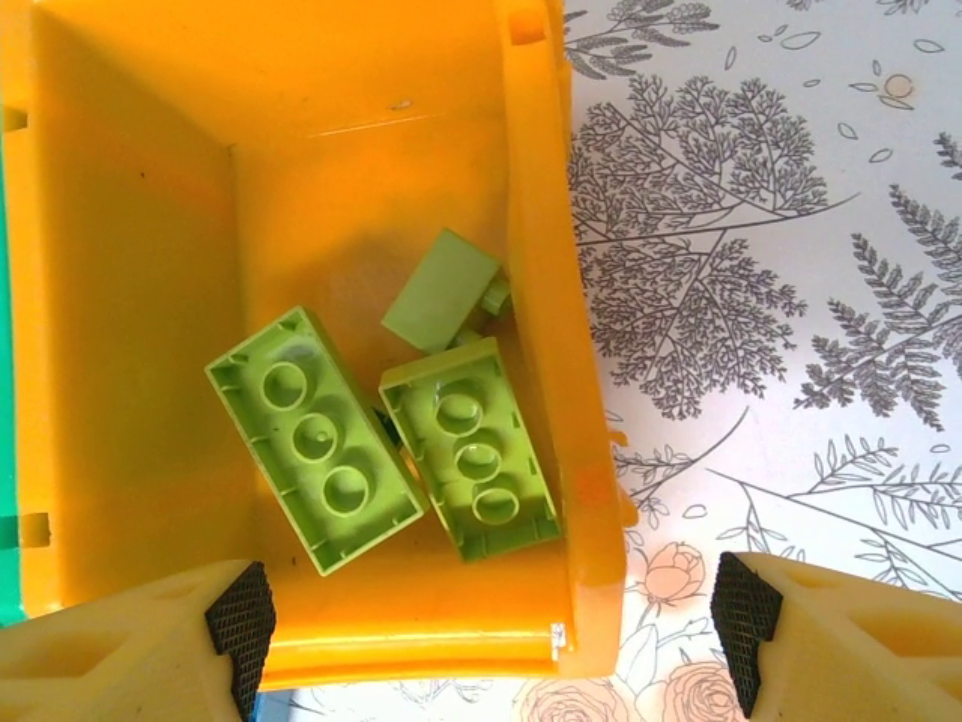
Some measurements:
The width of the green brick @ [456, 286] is 1.0 inches.
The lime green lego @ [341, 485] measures 1.3 inches across.
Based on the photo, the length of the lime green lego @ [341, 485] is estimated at 2.5 inches.
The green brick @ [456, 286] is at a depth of 6.2 inches.
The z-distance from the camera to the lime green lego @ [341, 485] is 6.0 inches.
